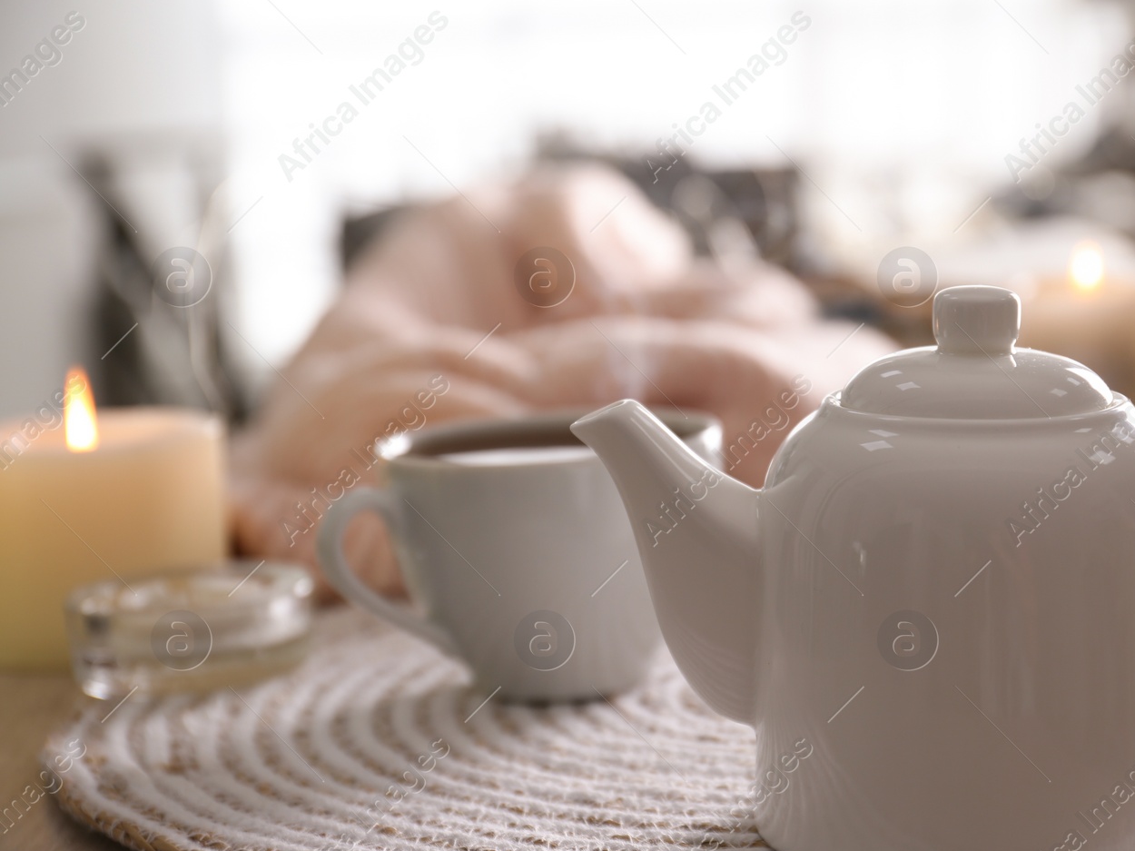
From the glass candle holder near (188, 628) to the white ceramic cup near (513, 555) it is 117mm.
